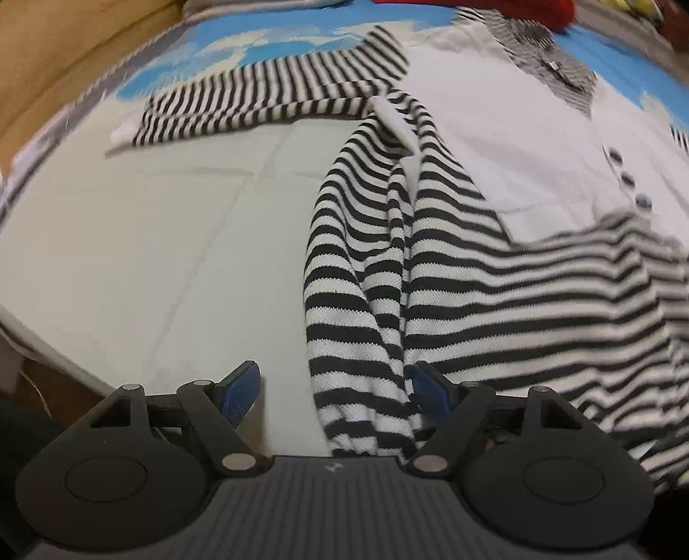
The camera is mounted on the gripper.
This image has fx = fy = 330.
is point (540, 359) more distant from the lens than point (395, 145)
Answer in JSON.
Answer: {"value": false}
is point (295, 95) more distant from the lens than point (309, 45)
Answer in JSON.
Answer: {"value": false}
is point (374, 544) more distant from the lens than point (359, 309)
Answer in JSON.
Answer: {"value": false}
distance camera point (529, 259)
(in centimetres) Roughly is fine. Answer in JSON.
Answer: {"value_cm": 18}
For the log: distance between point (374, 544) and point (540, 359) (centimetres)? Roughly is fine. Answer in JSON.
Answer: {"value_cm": 14}
